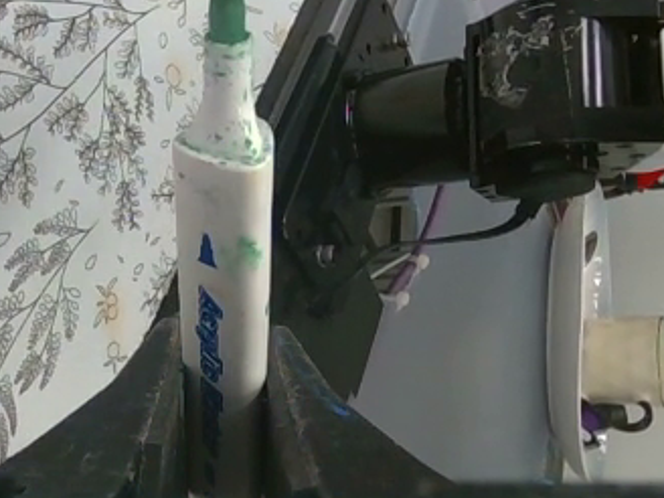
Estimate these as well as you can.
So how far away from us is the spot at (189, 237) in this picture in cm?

9.9cm.

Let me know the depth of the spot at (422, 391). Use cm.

50.2cm.

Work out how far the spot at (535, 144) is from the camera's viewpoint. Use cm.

34.7cm.

